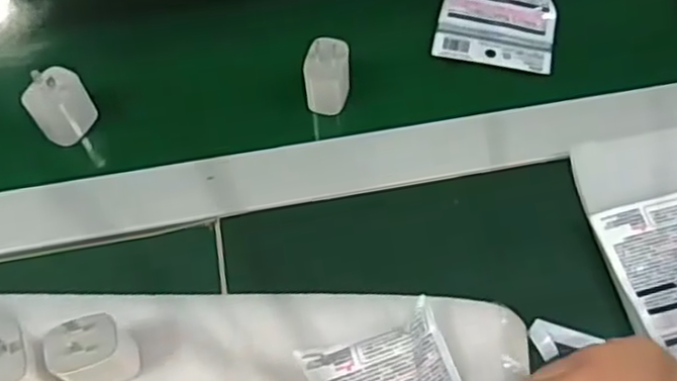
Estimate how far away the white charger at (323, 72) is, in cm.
54.8
